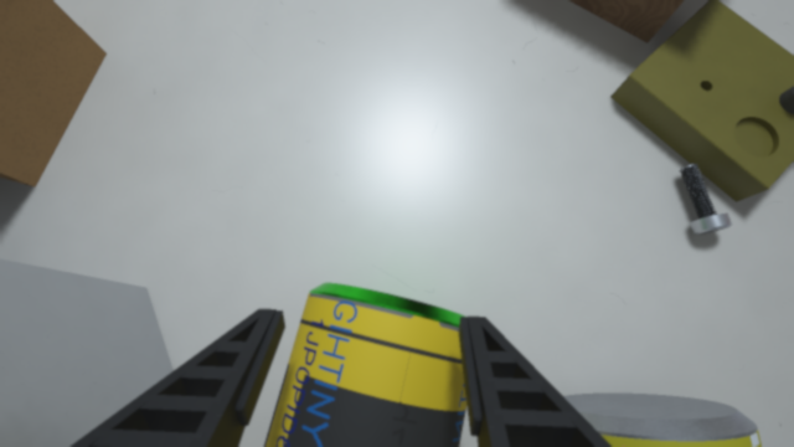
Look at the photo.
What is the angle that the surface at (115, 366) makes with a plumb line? about 0°
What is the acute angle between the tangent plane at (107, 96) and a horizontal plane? about 0°
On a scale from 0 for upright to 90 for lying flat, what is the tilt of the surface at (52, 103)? about 0°
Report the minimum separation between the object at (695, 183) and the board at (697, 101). about 0.2 in
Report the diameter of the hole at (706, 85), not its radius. about 0.2 in
